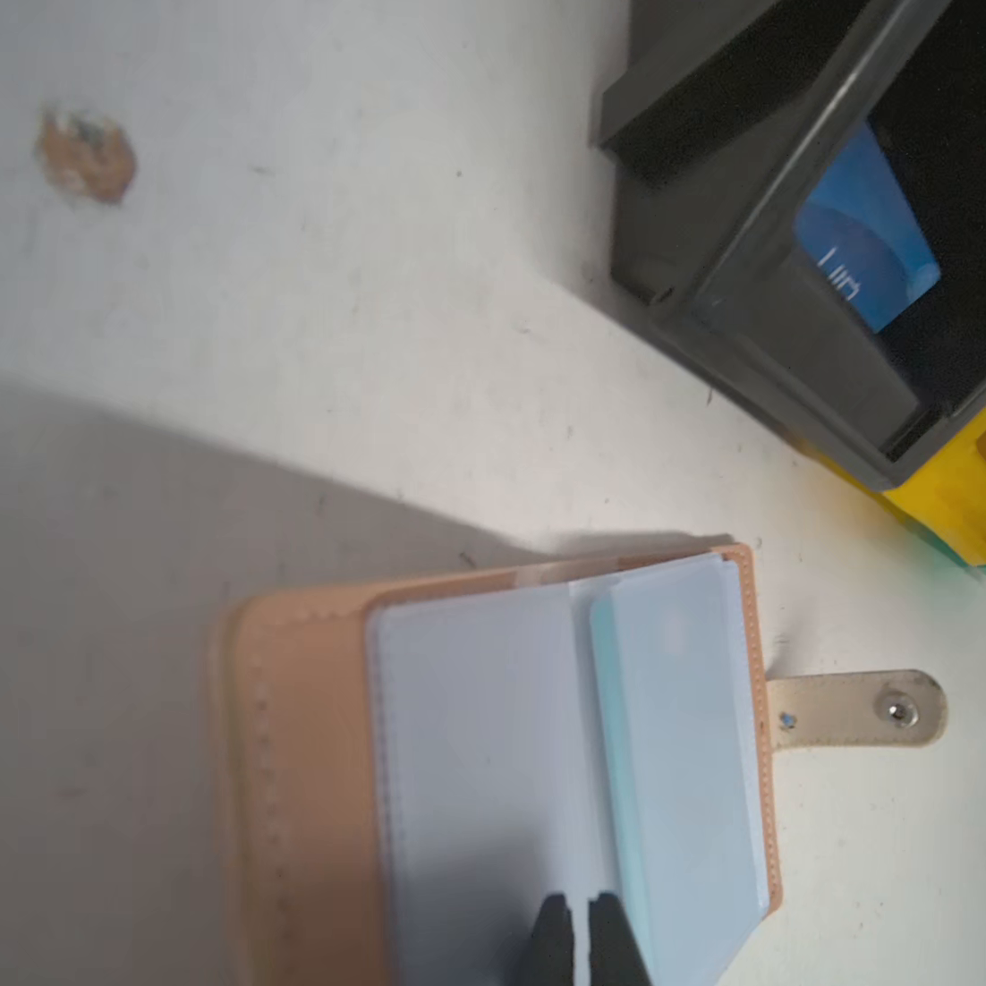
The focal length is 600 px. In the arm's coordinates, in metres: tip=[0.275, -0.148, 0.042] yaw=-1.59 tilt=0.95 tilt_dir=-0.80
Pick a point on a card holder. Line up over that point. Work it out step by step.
Card holder: at (295, 738)
Where the gripper would land: (524, 896)
Error right in the image ≈ -0.039 m
Error up in the image ≈ 0.026 m
Image right, in the arm's axes = (cos(yaw), sin(yaw)) = (cos(-1.59), sin(-1.59)) = (-0.019, -1.000)
Image up, in the arm's axes = (-sin(yaw), cos(yaw)) = (1.000, -0.019)
Move = error right × image right + error up × image up = -0.039 × (-0.019, -1.000) + 0.026 × (1.000, -0.019) = (0.027, 0.039) m
New position = tip + move = (0.275, -0.148) + (0.027, 0.039) = (0.302, -0.109) m
Distance to move = √(0.027² + 0.039²) = 0.047 m
Lined up before moving (within 0.02 m)? 0.047 ≥ 0.02, so no
